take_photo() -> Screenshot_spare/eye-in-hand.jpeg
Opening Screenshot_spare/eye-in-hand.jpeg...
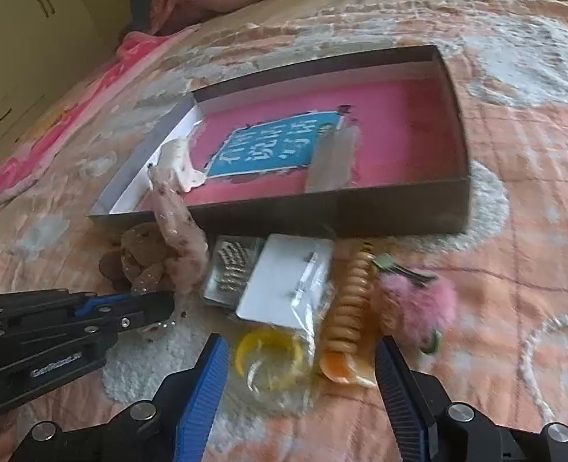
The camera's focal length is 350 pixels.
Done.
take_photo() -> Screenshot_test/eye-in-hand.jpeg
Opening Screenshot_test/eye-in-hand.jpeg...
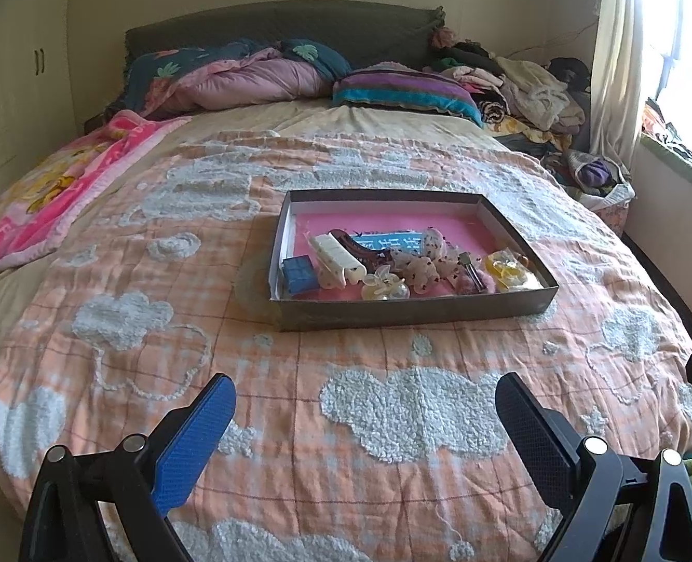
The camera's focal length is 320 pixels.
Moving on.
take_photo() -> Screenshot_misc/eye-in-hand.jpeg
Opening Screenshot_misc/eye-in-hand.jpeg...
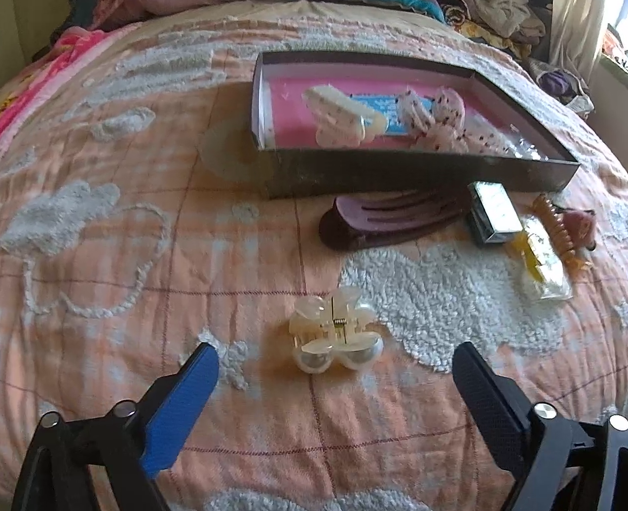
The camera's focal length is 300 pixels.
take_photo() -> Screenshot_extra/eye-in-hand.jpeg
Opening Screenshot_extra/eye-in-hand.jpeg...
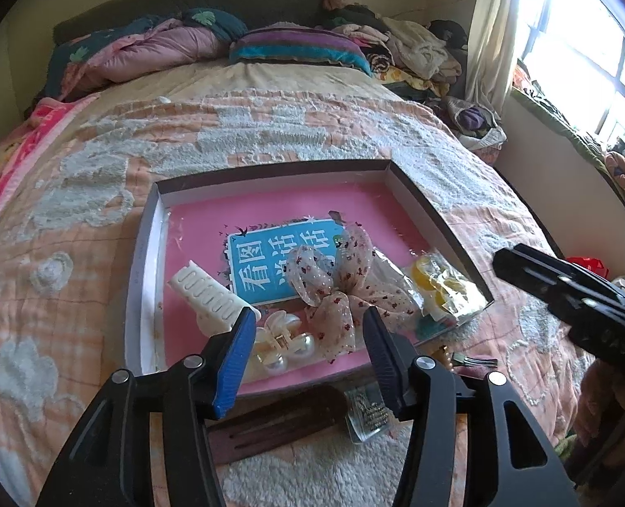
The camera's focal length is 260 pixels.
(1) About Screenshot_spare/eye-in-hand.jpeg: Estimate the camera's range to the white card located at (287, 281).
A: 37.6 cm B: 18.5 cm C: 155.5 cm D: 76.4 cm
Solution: B
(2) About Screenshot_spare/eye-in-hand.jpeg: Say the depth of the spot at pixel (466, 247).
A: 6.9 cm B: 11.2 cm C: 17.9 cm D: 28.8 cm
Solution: C
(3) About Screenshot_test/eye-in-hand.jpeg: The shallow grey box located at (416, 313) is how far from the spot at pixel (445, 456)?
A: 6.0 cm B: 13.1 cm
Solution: B
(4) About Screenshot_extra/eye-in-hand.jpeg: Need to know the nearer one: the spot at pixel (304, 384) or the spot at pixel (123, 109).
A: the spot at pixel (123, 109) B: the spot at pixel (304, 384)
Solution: B
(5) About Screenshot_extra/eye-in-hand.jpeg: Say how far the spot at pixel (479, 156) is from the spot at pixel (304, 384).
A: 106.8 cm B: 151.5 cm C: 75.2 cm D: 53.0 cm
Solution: B
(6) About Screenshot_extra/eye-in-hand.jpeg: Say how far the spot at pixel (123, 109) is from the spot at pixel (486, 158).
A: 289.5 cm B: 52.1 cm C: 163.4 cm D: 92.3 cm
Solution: C
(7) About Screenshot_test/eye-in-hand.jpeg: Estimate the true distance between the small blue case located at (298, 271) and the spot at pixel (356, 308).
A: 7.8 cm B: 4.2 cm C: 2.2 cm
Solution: A
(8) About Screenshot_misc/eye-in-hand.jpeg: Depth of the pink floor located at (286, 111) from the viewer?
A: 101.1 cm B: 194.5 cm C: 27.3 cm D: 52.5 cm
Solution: C
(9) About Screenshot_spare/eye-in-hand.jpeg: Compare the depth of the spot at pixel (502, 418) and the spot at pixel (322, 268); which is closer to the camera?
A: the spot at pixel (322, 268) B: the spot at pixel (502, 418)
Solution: B
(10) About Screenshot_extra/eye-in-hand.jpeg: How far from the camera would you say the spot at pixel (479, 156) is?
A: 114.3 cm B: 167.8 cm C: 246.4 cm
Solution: A
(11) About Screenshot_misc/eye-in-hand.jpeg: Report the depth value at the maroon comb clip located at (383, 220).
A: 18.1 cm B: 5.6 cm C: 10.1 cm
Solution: A
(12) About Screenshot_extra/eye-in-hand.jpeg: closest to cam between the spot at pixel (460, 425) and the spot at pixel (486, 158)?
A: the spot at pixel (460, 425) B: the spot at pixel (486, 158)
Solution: A
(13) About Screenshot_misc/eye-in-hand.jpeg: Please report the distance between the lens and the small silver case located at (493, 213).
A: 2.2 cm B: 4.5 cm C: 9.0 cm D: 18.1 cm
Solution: D
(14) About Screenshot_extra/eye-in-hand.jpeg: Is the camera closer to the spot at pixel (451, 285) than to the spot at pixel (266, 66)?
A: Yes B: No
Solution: A
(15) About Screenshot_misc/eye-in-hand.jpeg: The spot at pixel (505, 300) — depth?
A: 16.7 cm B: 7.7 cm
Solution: A
